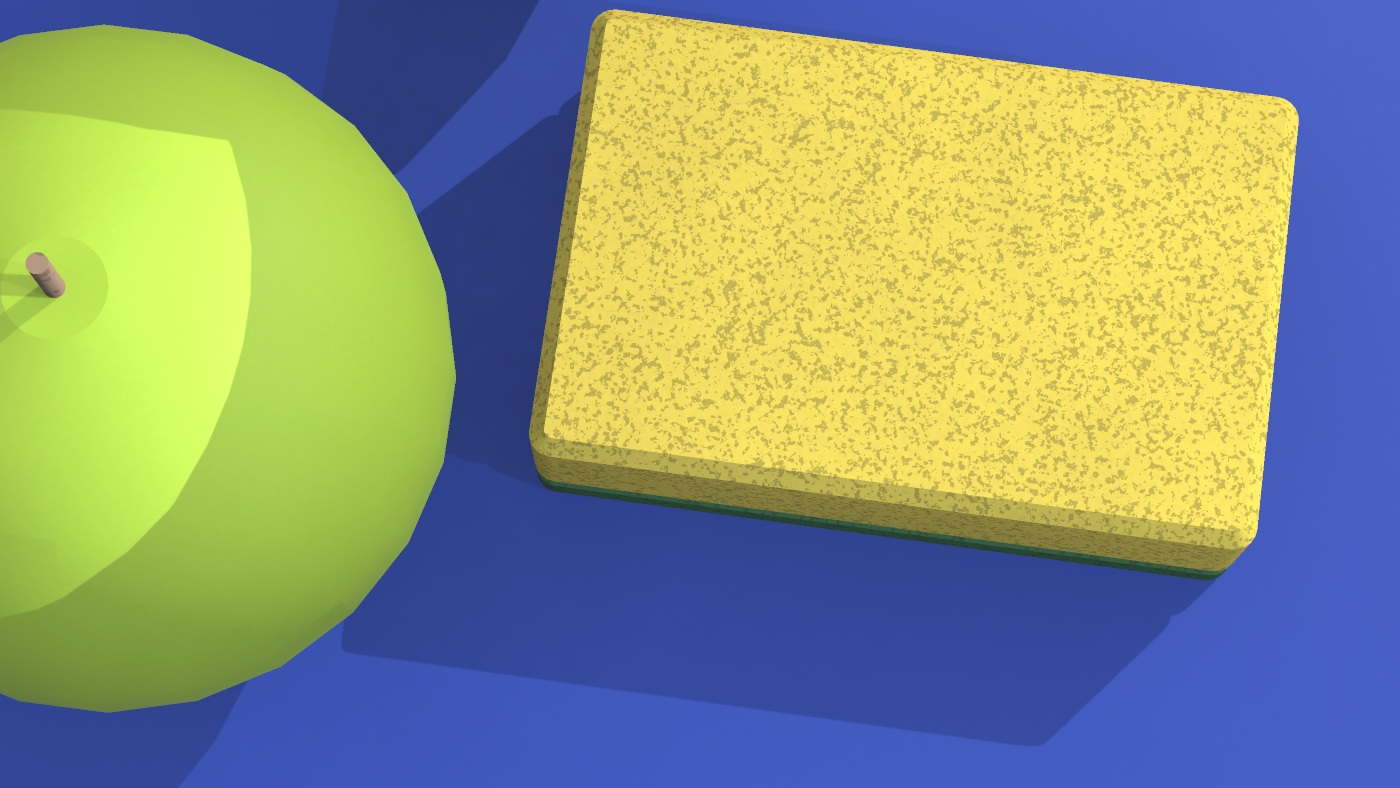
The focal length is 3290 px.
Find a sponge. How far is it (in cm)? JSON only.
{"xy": [916, 295], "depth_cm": 42.2}
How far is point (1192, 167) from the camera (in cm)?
42.6
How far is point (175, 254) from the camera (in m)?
0.371
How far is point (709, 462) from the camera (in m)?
0.417
